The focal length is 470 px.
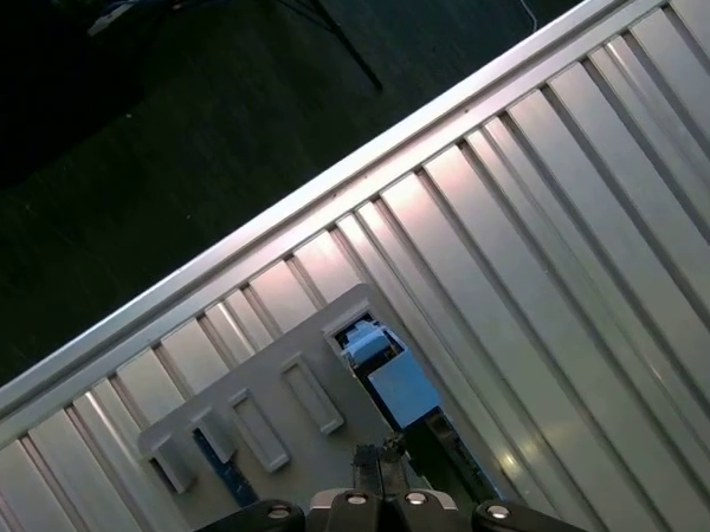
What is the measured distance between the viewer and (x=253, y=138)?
117.6cm

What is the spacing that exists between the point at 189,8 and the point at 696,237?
4.106ft

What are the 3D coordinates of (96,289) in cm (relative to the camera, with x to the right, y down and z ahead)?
(-64.0, 5.7, 114.1)

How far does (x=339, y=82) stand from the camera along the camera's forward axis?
1194 mm

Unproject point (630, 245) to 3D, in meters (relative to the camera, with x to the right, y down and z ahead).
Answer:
(0.211, -0.016, 0.360)

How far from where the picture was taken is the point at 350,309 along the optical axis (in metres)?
0.344

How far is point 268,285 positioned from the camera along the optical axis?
0.351 meters

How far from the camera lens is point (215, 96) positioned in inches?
46.53

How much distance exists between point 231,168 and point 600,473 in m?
1.036

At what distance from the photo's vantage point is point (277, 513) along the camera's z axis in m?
0.103

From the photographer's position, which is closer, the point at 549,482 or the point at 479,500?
the point at 479,500

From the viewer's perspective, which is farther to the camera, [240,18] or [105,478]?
[240,18]

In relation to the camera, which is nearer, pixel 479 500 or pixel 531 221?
pixel 479 500

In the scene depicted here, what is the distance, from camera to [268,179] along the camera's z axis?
1.166 meters

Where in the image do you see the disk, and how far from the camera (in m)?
[386, 365], 0.195 m

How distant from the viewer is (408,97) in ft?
3.917

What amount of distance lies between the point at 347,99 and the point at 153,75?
0.498m

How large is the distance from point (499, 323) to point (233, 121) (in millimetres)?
1010
